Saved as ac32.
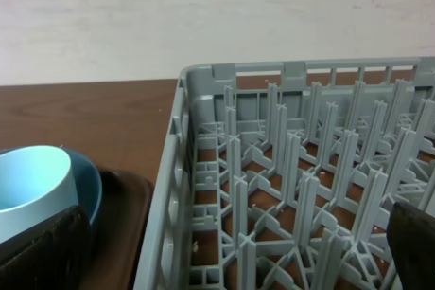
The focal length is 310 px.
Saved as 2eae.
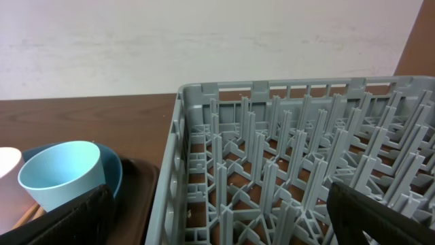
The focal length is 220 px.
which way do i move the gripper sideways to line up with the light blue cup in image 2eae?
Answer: left
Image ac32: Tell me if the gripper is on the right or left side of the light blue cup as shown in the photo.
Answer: right
